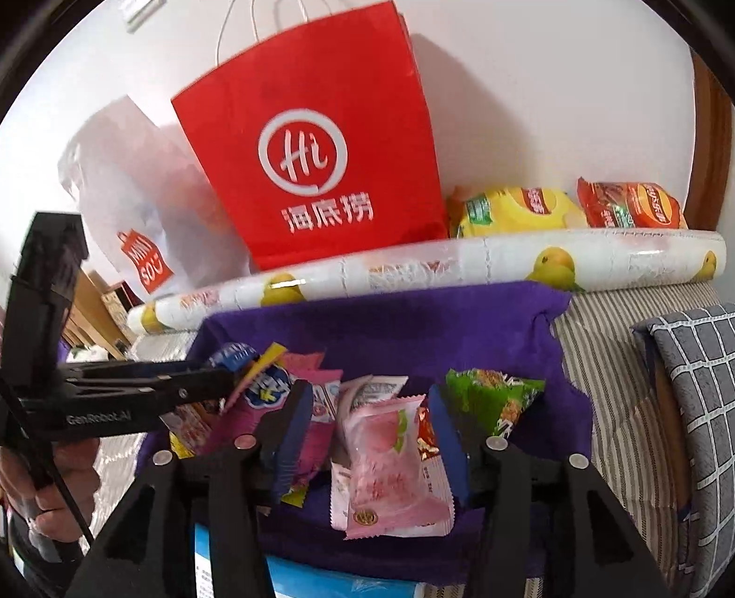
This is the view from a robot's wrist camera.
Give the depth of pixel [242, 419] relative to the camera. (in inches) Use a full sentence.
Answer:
The z-distance from the camera to pixel [242, 419] is 5.1 inches.
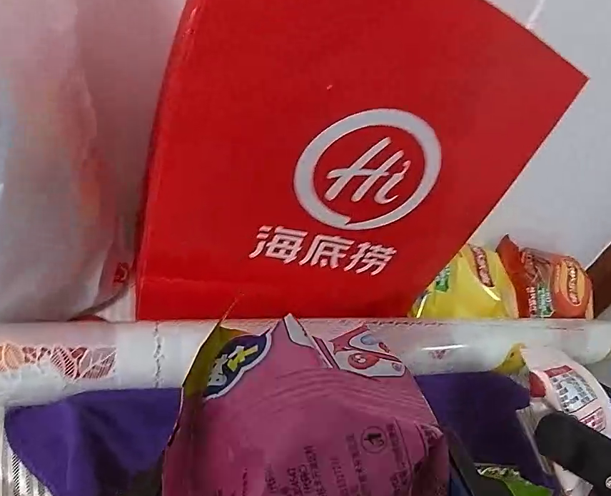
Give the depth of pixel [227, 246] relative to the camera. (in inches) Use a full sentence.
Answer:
The z-distance from the camera to pixel [227, 246] is 10.3 inches.
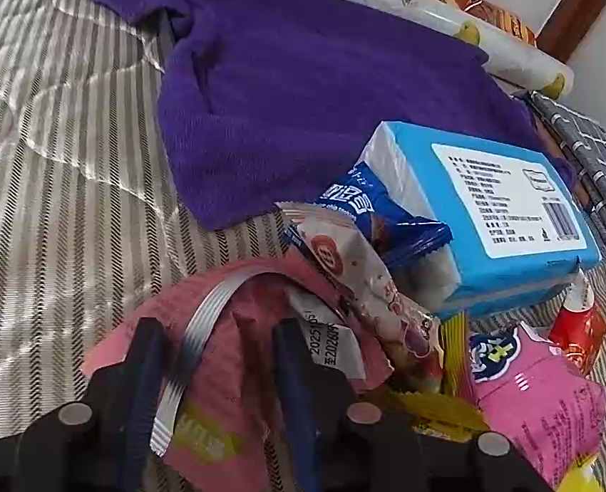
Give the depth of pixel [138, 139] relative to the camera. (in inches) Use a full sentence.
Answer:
The z-distance from the camera to pixel [138, 139] is 8.2 inches.
